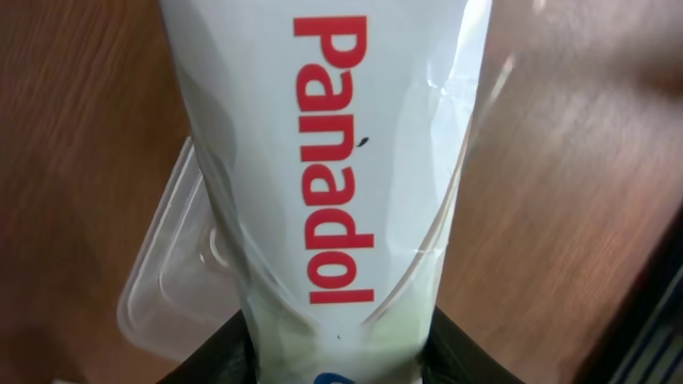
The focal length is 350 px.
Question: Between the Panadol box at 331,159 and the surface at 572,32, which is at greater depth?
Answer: the surface at 572,32

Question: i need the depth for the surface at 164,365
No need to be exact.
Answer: around 29 cm

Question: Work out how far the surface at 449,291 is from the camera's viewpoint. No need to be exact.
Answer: around 30 cm

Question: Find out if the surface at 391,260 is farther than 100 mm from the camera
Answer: no

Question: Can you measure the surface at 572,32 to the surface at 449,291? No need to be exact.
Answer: around 24 cm

